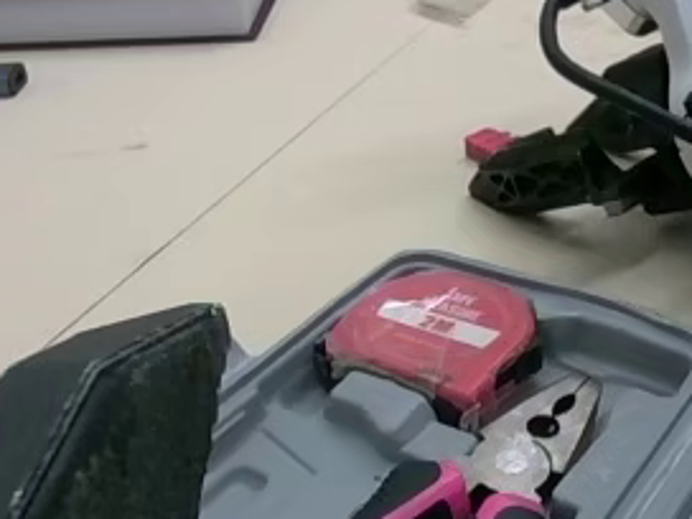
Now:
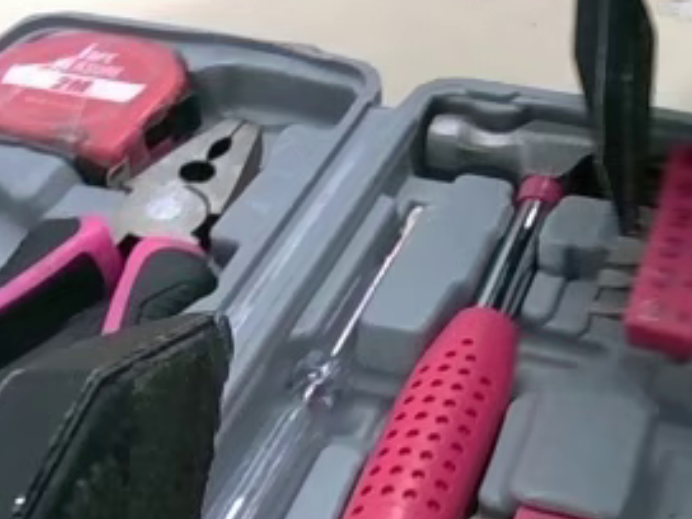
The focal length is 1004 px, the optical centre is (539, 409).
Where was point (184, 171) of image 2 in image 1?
[531, 425]
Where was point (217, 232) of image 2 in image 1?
[559, 493]
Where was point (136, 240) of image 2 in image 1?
[487, 492]
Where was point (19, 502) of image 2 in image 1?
on the gripper
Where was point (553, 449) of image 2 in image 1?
out of view
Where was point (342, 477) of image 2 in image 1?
out of view
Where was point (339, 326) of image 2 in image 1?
out of view
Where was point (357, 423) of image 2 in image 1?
out of view
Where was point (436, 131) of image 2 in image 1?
out of view
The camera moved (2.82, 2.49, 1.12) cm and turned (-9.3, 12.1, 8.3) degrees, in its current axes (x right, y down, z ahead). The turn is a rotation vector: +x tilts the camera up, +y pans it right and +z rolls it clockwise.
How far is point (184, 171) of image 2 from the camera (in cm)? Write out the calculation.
Match in image 1: (531, 425)
Lens distortion: small
With the camera's turn undone = (531, 425) rotated by (9.3, -12.1, -8.3) degrees = (305, 276)
Shift in x = 305 - 184 = 121 px
Pixels from centre = 305 - 539 = -234 px
Depth = (focal length * move right - pixels from centre * move ahead) / shift = (1004 * 2.82 - (-234) * 1.12) / 121 = (2831.28 - (-262.08)) / 121 = 3093.36 / 121 = 25.6 cm
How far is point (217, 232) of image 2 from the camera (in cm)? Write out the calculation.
Match in image 1: (559, 493)
Lens distortion: small
With the camera's turn undone = (559, 493) rotated by (9.3, -12.1, -8.3) degrees = (345, 341)
Shift in x = 345 - 217 = 128 px
Pixels from centre = 345 - 539 = -194 px
Depth = (focal length * move right - pixels from centre * move ahead) / shift = (1004 * 2.82 - (-194) * 1.12) / 128 = (2831.28 - (-217.28)) / 128 = 3048.56 / 128 = 23.8 cm
